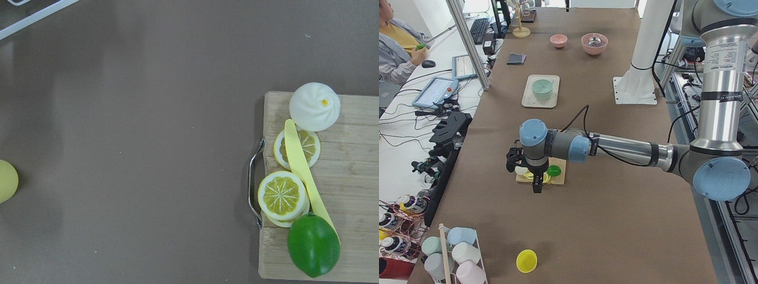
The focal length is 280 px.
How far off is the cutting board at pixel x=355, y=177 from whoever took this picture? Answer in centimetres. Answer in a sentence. The camera is 35.3 cm from the cutting board at pixel x=355, y=177.
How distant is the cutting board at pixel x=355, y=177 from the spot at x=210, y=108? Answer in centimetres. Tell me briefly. About 20.6 cm.
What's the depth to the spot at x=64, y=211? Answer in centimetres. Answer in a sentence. That's 36.6 cm.
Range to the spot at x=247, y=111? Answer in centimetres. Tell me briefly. Maybe 37.2 cm.
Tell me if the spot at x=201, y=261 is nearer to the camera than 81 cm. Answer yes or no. Yes
